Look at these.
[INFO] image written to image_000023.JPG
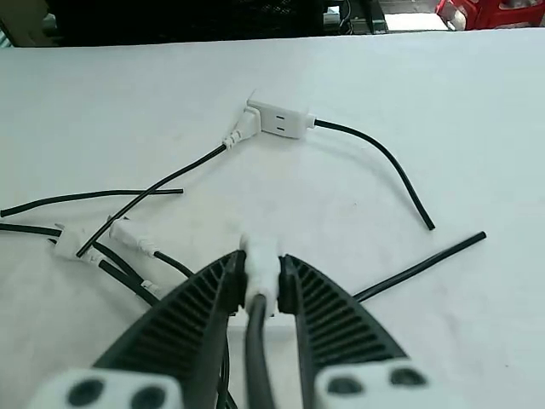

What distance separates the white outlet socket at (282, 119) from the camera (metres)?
0.292

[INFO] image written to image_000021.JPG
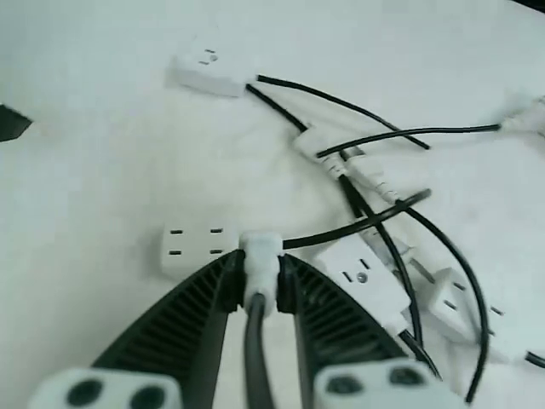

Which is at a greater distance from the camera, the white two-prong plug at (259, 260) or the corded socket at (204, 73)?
corded socket

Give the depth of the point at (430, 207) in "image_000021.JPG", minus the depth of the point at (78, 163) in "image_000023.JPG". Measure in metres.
-0.066

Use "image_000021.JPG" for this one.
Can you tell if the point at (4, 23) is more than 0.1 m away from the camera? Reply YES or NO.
YES

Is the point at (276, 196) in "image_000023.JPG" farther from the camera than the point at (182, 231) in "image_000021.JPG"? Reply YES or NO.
YES

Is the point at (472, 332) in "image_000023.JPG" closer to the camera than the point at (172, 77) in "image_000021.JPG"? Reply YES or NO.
YES

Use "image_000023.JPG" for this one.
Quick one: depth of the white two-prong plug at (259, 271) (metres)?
0.126

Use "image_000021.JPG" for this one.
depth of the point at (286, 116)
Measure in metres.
0.259

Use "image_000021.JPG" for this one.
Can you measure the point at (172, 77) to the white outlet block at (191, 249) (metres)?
0.130

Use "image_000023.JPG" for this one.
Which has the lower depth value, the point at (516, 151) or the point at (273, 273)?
point at (273, 273)

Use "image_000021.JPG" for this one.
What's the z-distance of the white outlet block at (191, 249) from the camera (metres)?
0.215

